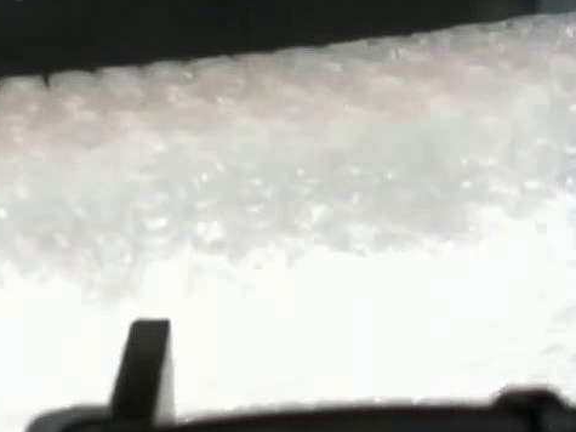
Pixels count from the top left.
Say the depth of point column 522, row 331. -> about 21cm
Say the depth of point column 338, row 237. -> about 19cm
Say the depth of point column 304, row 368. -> about 19cm
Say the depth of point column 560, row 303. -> about 21cm
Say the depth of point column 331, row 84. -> about 19cm
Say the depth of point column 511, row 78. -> about 20cm
